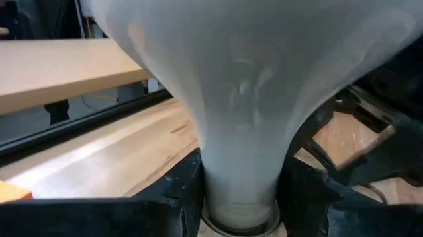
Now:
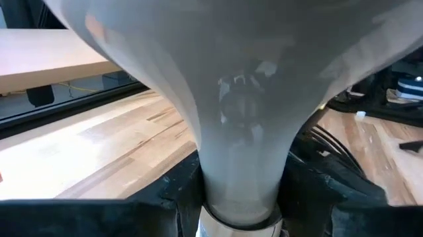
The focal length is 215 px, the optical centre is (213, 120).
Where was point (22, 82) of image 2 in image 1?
[46, 96]
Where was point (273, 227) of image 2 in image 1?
moved
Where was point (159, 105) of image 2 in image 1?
[182, 116]
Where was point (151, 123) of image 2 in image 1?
[176, 136]
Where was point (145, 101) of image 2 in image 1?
[168, 112]
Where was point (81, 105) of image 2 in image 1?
[103, 118]
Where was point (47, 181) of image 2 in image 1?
hidden
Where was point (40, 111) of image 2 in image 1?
[63, 125]
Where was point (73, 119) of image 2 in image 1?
[96, 134]
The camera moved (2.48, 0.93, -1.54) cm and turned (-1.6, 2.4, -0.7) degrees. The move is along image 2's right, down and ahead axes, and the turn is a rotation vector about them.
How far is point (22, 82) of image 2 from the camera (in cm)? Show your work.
Same point in image 1: (46, 96)
Lens distortion: small
Corrected for the turn = (46, 96) rotated by (1.6, -2.4, 0.7) degrees = (31, 87)
Shift in x = 31 - 22 = 9 px, too small to triangulate
Estimated depth ≈ 31.0 cm
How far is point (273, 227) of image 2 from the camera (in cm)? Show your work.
Same point in image 1: it moved, so can't triangulate
Estimated depth ≈ 8.6 cm
